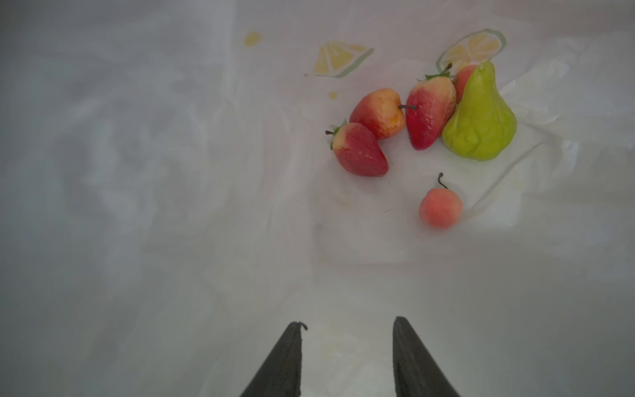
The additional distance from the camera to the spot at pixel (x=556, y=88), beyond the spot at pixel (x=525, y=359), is 8.2 cm.
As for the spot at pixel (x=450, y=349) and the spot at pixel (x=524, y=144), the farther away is the spot at pixel (x=524, y=144).
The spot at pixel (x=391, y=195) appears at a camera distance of 26.2 cm.
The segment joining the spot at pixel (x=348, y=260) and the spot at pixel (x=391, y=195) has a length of 8.7 cm.
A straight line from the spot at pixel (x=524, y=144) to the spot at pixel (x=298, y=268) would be 28.4 cm long.
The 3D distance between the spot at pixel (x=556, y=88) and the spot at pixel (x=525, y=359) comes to 28.3 cm.
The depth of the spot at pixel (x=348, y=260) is 24.5 cm.
